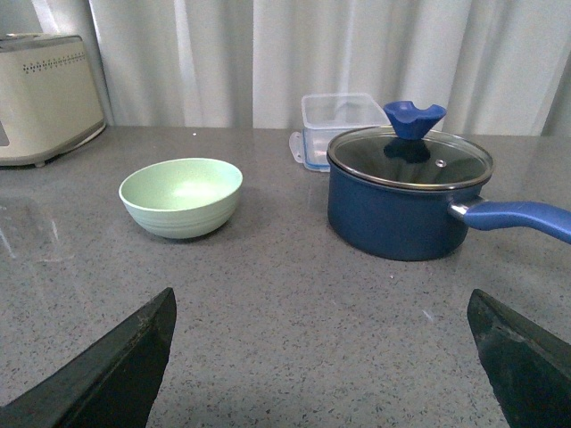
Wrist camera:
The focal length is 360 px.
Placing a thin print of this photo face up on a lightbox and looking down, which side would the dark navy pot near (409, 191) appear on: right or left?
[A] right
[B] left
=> [A] right
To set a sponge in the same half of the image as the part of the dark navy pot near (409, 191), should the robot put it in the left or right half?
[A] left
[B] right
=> [B] right
